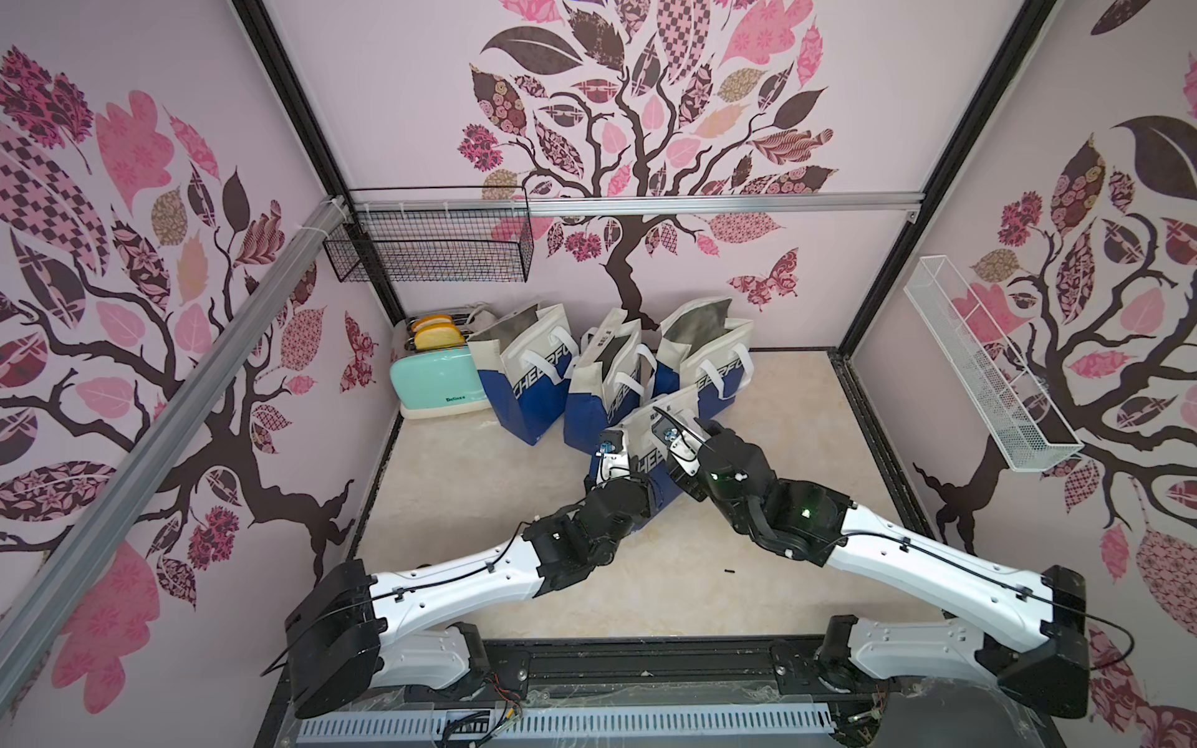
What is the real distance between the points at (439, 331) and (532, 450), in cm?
33.4
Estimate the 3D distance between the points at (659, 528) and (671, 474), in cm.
31.4
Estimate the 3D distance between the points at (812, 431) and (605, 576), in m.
0.595
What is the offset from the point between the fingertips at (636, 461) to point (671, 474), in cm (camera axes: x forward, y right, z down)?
-12.5, 4.2, 0.0
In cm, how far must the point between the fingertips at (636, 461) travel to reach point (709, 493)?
19.9
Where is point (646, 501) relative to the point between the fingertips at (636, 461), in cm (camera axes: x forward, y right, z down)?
-19.8, 0.1, 2.1
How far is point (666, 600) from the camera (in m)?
0.832
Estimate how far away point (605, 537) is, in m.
0.573
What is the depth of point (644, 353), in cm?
91.7
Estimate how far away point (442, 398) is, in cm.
106.1
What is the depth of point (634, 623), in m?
0.807
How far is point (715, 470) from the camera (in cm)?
49.9
